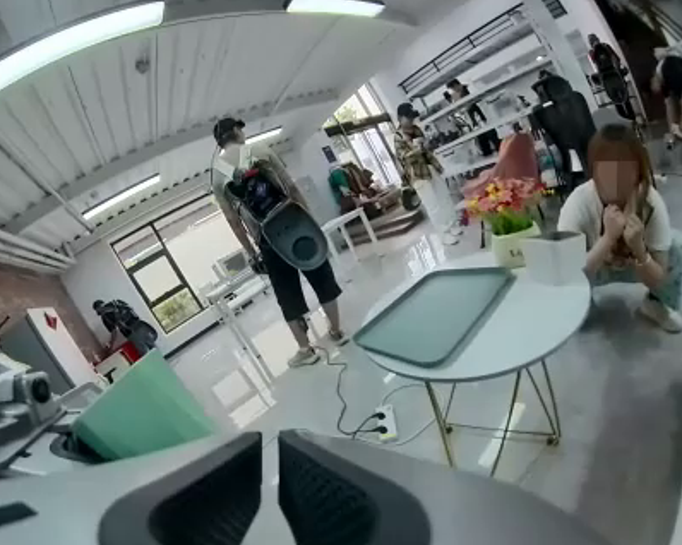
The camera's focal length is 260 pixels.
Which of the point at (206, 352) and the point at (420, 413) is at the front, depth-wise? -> point at (420, 413)
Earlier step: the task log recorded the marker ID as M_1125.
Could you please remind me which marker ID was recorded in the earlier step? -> The recorded marker ID was M_1125.
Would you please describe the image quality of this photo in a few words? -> Slightly soft, with wide-angle distortion
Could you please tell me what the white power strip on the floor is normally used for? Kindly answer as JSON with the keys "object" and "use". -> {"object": "power strip", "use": "supplying electricity to several plugged-in devices"}
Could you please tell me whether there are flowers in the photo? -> Yes, there are flowers in the photo.
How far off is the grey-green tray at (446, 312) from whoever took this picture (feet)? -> 1.8
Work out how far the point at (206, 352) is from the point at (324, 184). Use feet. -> 13.1
